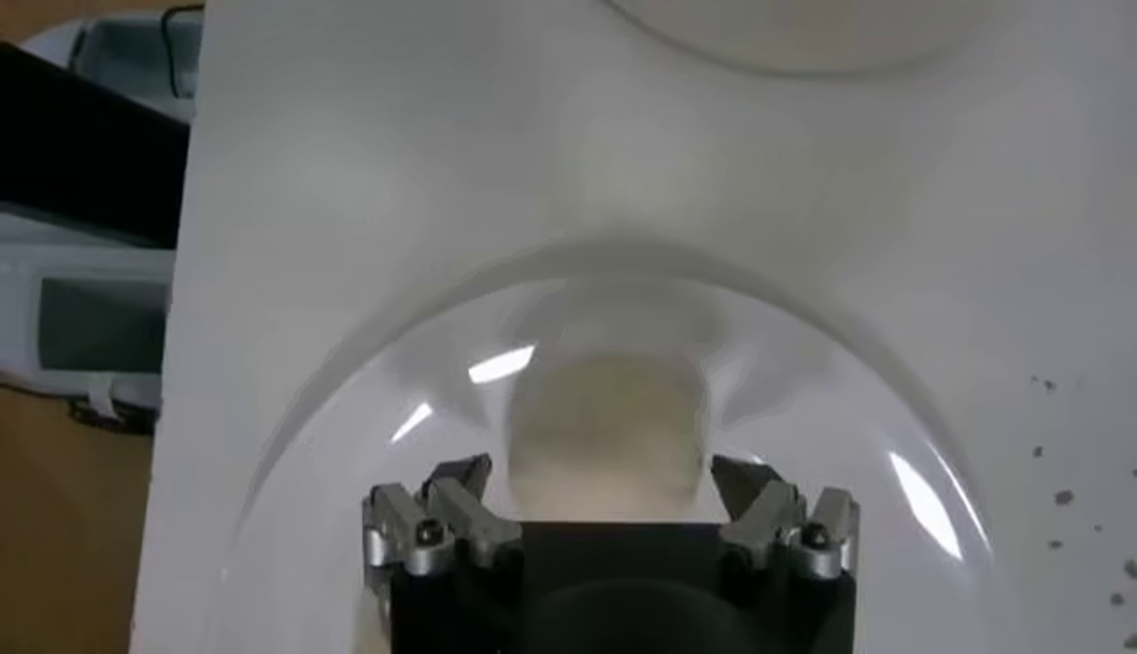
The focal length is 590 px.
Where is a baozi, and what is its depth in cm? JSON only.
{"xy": [601, 432], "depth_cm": 25.6}
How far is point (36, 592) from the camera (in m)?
1.000
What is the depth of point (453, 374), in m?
0.247
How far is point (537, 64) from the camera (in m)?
0.285
